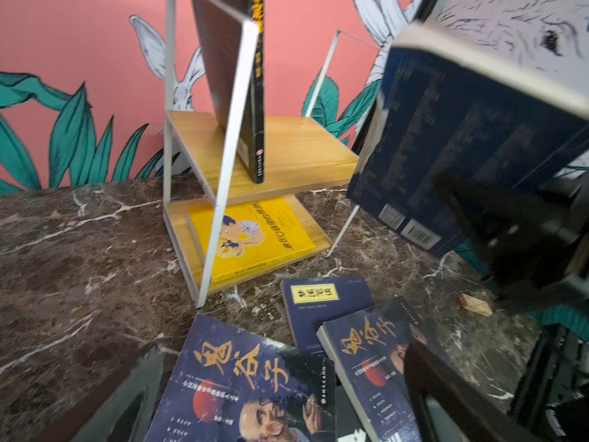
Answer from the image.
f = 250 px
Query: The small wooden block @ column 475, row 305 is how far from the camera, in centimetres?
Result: about 59.1 cm
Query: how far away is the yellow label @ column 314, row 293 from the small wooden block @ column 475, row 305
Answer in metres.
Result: about 0.397 m
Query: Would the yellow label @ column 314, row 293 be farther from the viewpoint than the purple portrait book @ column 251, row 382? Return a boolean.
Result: true
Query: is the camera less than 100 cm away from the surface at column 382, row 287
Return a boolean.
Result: true
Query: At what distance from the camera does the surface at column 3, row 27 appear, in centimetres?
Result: about 30.4 cm
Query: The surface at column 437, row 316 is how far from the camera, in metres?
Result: about 0.548 m
